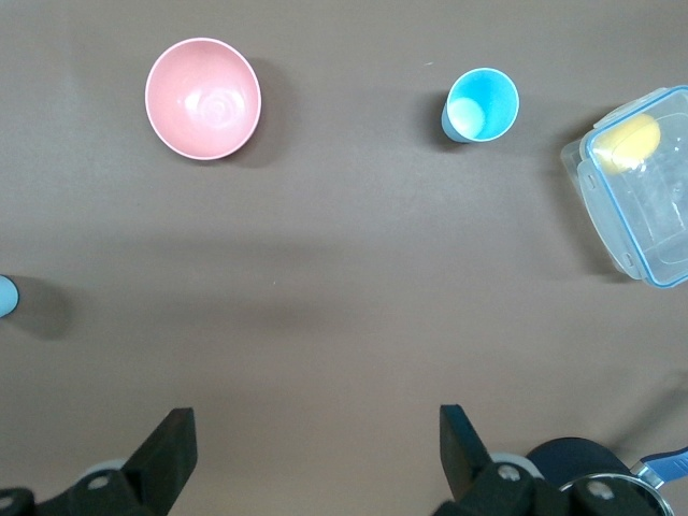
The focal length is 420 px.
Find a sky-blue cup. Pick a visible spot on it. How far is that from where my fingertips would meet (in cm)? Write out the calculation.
Where the fingertips would meet: at (319, 411), depth ≈ 16.4 cm
Sky-blue cup: at (481, 108), depth ≈ 51.1 cm
Forward = object depth - fingertip depth = 51.1 - 16.4 = 34.7 cm
Right of the fingertips ≈ 17.7 cm
Down from the fingertips ≈ -24.7 cm
Distance = √(forward² + right² + down²) = √(34.7² + 17.7² + (-24.7)²) = 46.1 cm
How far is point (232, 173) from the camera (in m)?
0.538
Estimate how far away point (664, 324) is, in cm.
55.5
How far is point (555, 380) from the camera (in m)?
0.570
